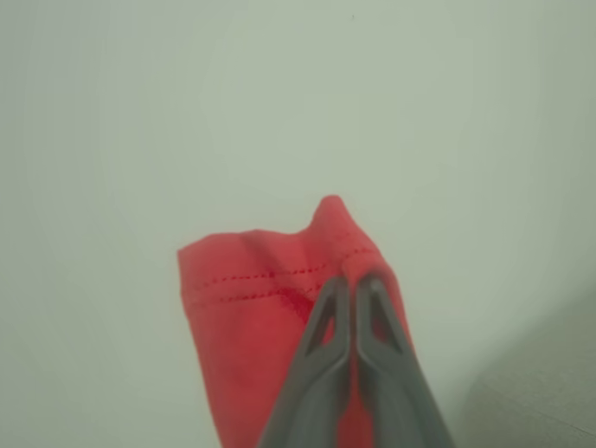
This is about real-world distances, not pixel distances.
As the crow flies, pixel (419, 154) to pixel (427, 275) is 0.212 metres.
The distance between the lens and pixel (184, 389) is 0.571 metres.
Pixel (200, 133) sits 0.566 metres from the camera.
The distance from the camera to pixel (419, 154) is 0.698 metres.
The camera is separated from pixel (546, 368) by 0.565 metres.
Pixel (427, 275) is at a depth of 0.727 metres.
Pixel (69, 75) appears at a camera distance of 0.509 metres.
